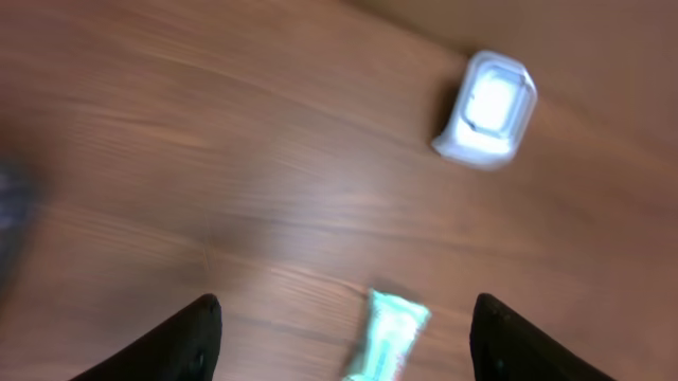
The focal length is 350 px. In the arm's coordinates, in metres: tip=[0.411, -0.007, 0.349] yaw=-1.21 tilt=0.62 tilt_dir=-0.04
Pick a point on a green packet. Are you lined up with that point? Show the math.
Green packet: at (398, 316)
Spot straight below the gripper: (264, 247)
Error right in the picture ≈ 0.174 m
Error up in the picture ≈ -0.091 m
Picture right, in the arm's axes = (cos(yaw), sin(yaw)) = (cos(-1.21), sin(-1.21)) = (0.353, -0.936)
Picture up, in the arm's axes = (-sin(yaw), cos(yaw)) = (0.936, 0.353)
Move = error right × picture right + error up × picture up = 0.174 × (0.353, -0.936) + (-0.091) × (0.936, 0.353) = (-0.024, -0.195) m
New position = tip + move = (0.411, -0.007) + (-0.024, -0.195) = (0.387, -0.202) m
Length of the move = √((-0.024)² + (-0.195)²) = 0.196 m
Lined up (within 0.02 m)? 0.196 ≥ 0.02, so no
